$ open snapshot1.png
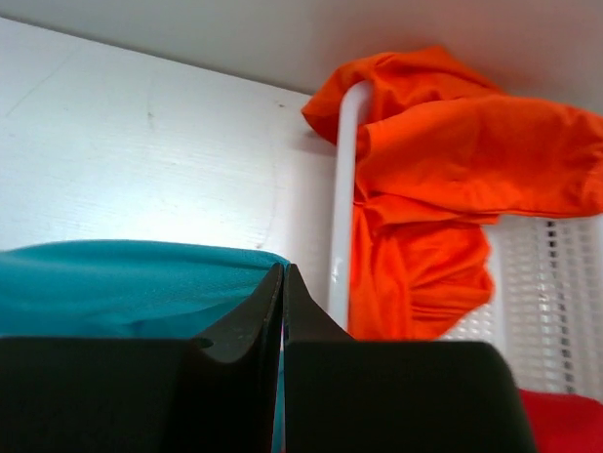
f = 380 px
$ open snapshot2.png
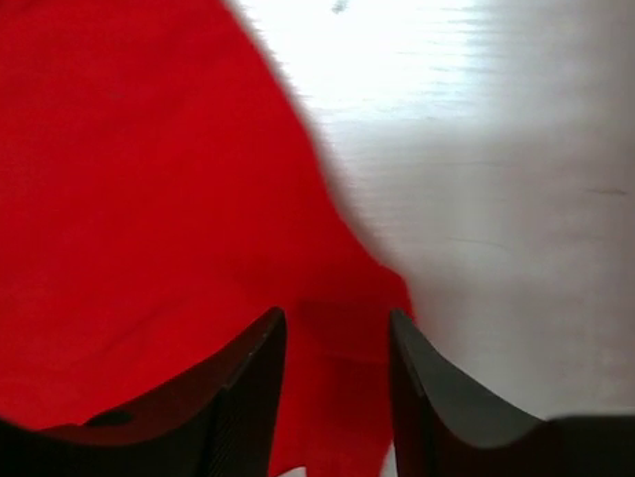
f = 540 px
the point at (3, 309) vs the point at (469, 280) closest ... The point at (469, 280).
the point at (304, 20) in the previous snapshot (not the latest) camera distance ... 326 millimeters.
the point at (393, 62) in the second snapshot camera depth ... 156 millimeters.
